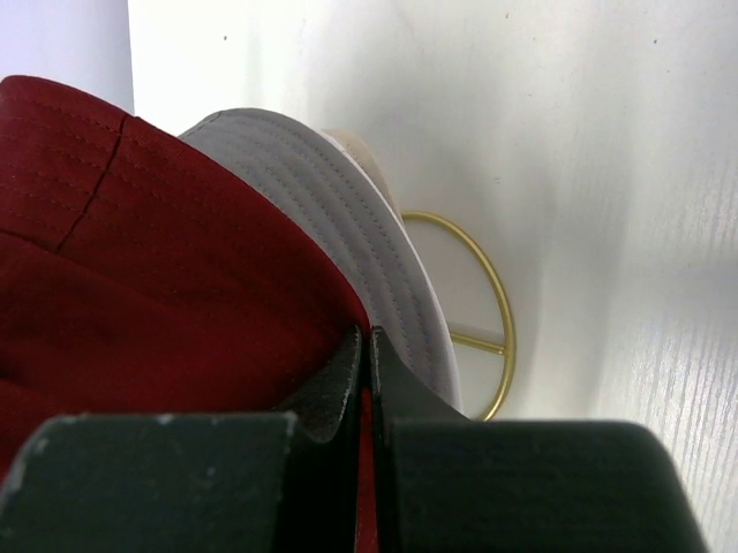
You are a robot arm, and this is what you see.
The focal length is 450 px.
point-to-point distance the grey hat located at <345, 218>–the red hat located at <138, 277> (centimetres) = 7
the spot at pixel <401, 45> depth (centimetres) = 27
estimated depth of the grey hat located at <345, 218> (centimetres) = 15
